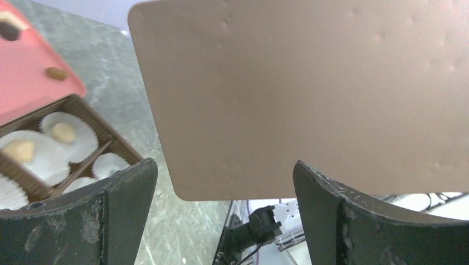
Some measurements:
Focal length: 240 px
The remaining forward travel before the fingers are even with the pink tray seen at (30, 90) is 21.6 centimetres.
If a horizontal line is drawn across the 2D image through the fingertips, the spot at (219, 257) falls below it.
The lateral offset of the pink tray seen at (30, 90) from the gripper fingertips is 33.1 centimetres to the left.
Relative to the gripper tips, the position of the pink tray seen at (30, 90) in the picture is higher.
